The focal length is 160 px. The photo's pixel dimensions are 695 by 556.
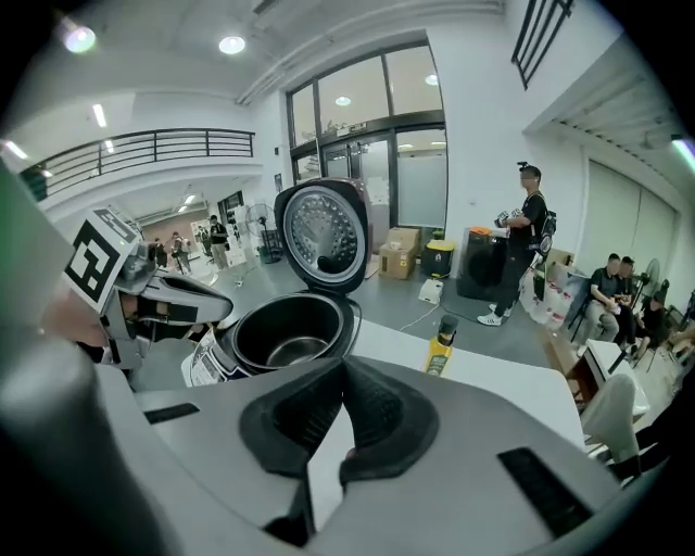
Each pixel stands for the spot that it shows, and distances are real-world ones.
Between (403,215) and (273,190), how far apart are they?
3.38 m

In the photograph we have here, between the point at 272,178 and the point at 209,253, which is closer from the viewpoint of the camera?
the point at 272,178

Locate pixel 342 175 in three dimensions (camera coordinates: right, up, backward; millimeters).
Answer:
(-38, 2106, -3164)

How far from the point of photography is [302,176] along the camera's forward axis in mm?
3676

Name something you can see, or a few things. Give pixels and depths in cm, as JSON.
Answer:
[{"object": "dark inner pot", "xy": [286, 331], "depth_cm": 44.2}]

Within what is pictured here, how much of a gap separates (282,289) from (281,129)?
3843 mm

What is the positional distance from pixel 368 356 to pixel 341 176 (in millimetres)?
3599

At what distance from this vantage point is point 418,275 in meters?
2.55

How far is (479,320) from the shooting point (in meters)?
1.43

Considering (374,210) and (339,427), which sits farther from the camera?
(374,210)

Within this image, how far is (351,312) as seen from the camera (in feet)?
1.22

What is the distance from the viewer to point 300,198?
0.34 meters

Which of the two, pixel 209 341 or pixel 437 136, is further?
pixel 437 136

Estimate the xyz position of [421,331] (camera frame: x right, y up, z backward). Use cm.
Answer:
(76.4, -56.3, -148.3)

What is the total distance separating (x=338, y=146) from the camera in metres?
2.91

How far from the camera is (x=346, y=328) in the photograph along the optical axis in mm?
320

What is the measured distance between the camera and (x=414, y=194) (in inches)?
103.60

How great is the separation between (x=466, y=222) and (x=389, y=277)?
1538 millimetres
